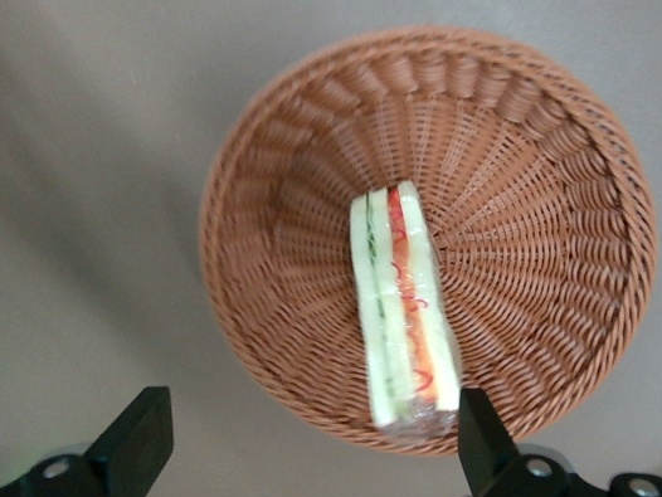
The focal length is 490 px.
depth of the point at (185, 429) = 460 millimeters
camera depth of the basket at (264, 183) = 352 millimeters
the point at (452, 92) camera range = 317 millimeters
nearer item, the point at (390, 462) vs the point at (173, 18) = the point at (173, 18)
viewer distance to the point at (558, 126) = 293 millimeters
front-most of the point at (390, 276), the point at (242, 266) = the point at (390, 276)
